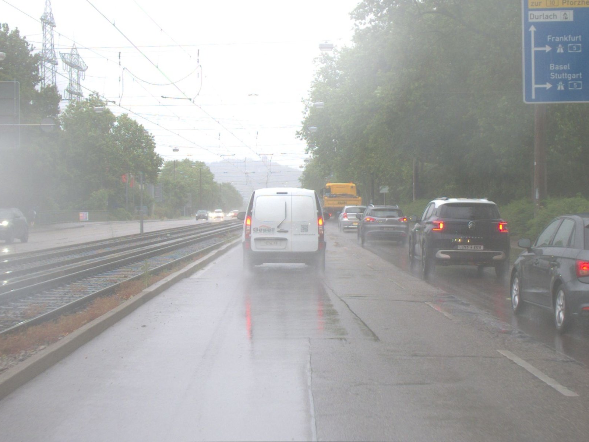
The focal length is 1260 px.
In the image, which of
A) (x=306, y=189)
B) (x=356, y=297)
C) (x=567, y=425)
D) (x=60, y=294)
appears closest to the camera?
(x=567, y=425)

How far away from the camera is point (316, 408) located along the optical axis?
9.26 m

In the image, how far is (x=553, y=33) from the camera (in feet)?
128

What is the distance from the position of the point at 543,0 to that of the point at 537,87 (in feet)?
8.74

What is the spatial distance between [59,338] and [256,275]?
1117cm

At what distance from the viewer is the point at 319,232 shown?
2546cm

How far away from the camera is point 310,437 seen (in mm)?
8128

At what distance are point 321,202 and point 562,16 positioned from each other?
16611mm

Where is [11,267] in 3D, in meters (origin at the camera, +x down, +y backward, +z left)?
(1.21, -32.60, 7.32)

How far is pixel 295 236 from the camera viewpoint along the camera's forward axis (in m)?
25.4

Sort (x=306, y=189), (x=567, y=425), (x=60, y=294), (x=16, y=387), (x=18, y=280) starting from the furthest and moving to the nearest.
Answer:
(x=18, y=280)
(x=306, y=189)
(x=60, y=294)
(x=16, y=387)
(x=567, y=425)

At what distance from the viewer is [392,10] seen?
49154mm

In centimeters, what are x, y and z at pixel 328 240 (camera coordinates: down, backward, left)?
(39, -2548, -68)

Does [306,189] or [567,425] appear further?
[306,189]

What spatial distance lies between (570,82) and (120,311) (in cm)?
2489

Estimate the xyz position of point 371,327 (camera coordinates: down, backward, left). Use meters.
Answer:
(1.30, -15.51, -0.94)

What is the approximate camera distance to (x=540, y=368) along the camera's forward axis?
11.7 m

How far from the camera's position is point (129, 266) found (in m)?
32.6

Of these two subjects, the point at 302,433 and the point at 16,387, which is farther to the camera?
the point at 16,387

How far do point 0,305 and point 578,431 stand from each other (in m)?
13.0

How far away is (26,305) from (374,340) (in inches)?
353

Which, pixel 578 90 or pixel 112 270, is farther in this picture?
pixel 578 90

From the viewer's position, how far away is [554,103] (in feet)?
128
